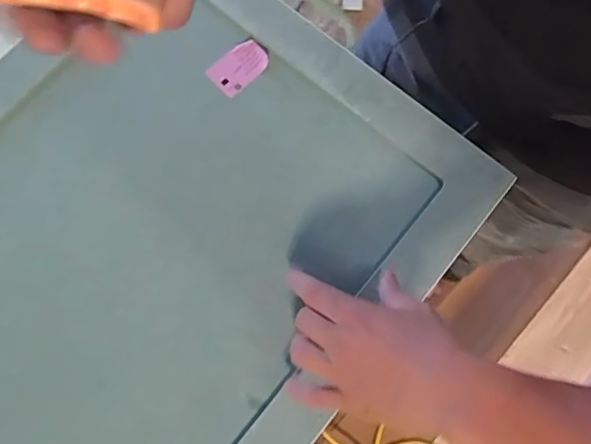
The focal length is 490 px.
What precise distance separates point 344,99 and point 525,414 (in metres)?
0.322

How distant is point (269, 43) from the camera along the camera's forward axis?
0.509 metres

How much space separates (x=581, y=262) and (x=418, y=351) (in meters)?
1.207

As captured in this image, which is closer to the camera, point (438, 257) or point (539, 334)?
point (438, 257)

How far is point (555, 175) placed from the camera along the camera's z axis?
0.476 metres

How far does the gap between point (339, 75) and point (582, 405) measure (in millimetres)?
357

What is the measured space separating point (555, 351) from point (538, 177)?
95.0cm

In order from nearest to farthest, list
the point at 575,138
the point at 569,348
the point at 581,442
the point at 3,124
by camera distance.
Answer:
the point at 581,442
the point at 575,138
the point at 3,124
the point at 569,348

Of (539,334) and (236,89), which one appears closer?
(236,89)

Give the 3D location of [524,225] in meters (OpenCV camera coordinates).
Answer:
(0.296, 0.005, 0.633)

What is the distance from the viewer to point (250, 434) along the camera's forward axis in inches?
16.75

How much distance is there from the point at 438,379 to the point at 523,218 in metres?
0.364

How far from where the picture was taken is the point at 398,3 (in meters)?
0.545

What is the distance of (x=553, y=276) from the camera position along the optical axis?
4.362 ft

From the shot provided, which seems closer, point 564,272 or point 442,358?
point 442,358

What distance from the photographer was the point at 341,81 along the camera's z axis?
496 mm

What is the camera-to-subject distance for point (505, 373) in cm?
30.0

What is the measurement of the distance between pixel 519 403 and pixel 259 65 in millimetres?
384

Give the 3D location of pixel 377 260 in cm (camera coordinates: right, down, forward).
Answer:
(7.7, 3.6, 46.2)

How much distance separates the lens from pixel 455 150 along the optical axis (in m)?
0.479

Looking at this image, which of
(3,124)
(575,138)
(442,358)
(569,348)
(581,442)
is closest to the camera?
(581,442)

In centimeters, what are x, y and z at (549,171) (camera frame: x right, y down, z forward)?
(24.8, -4.9, 48.0)

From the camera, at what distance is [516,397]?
28.9 centimetres
